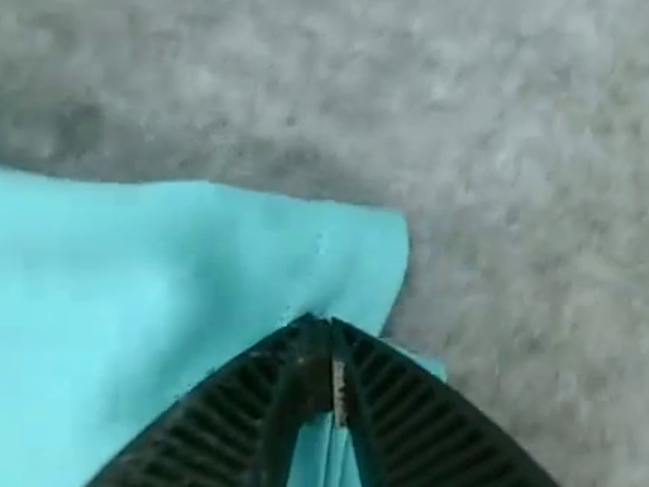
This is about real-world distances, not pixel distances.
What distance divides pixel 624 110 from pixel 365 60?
5.1cm

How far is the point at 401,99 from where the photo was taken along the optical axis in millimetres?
124

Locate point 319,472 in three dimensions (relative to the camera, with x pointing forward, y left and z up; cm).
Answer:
(13.2, 0.1, -4.4)

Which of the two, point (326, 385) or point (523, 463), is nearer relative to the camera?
point (523, 463)

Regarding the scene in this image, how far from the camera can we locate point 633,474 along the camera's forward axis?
15.0 cm

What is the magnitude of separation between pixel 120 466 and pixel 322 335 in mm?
43

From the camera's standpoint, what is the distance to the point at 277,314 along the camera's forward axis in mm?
127

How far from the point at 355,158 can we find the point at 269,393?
4.5 centimetres

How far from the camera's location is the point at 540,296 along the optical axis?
0.447 feet

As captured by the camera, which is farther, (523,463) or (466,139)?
(466,139)

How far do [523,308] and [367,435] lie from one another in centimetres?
5.2

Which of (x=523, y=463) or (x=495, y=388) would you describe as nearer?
(x=523, y=463)

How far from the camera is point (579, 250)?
135mm

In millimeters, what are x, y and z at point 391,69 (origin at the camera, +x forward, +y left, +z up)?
(122, -12, 31)

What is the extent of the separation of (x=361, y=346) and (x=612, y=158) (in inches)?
2.43

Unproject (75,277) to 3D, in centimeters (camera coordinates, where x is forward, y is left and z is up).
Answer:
(11.9, 4.2, -0.6)

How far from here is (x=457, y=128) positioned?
4.95 inches

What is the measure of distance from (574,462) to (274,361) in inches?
2.99

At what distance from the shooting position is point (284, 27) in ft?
0.39

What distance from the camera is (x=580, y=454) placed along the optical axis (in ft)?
0.48

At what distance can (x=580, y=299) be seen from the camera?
0.14 metres
